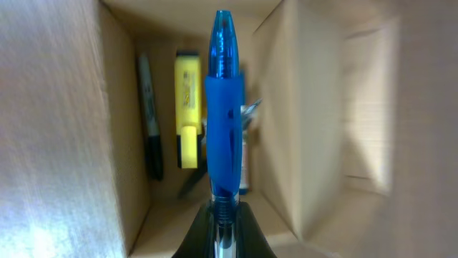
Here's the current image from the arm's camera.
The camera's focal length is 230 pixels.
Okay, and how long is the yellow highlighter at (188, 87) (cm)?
roughly 11.8 centimeters
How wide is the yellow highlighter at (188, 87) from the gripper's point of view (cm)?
roughly 2.5 centimeters
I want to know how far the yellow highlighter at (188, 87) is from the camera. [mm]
roughly 231 millimeters
